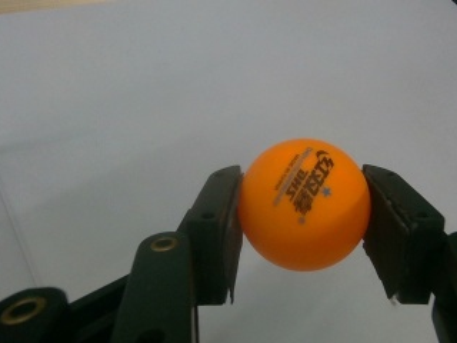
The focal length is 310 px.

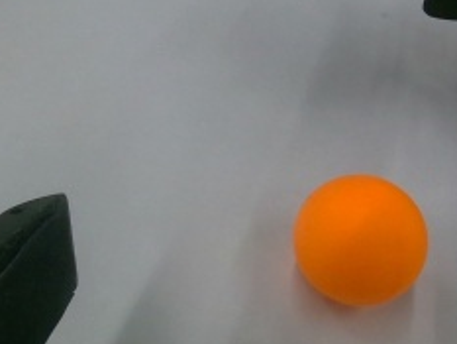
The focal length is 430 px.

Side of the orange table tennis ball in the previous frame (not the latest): right.
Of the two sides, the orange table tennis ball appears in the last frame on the right.
